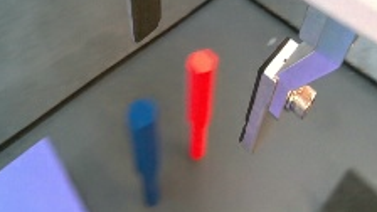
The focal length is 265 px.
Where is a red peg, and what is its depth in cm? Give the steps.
Pixel: (201, 102)
Opposite edges: (202, 50), (202, 157)
Span in the image = 157 - 50 = 107 px
True span ≈ 9.9 cm
Depth = focal length · true span / span in the image = 265 · 9.9 / 107 = 24.5 cm
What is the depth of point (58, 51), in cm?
32.5
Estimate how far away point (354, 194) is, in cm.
23.9
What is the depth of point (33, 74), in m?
0.312
